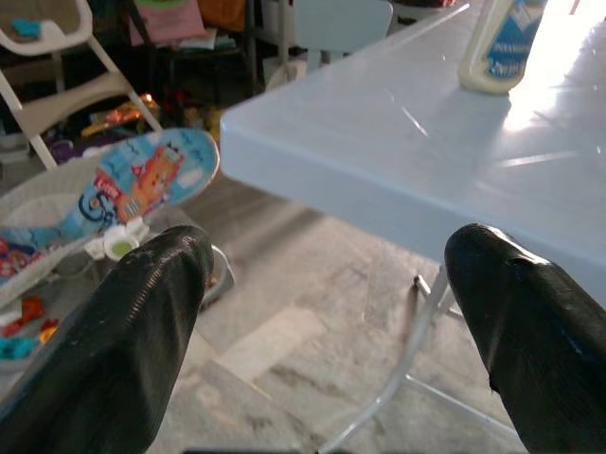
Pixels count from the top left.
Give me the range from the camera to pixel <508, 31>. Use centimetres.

31.9 centimetres.

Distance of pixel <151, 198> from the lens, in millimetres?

947 millimetres.

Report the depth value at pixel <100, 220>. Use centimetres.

98.7 centimetres.

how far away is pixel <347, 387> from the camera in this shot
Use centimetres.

87.8 centimetres.

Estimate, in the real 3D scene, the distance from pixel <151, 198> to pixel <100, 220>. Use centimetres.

16.2 centimetres.

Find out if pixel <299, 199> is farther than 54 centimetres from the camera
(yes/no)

No.

